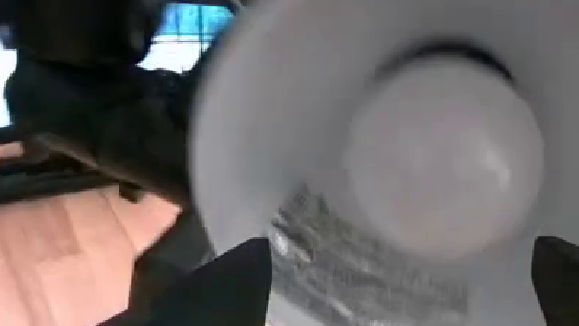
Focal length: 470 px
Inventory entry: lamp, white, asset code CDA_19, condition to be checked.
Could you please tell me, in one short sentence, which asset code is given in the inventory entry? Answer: The asset code is CDA_19.
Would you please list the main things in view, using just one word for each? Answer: Bulb, gripper, window, floor
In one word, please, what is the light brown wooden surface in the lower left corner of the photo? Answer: Floor
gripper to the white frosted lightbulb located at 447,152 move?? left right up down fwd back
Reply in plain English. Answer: To get to the white frosted lightbulb located at 447,152: 1.9 cm to the right, 0.6 cm up and 6.1 cm forward.
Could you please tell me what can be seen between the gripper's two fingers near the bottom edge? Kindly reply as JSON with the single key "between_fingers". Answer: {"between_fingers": "silvery grey patch on a white surface"}
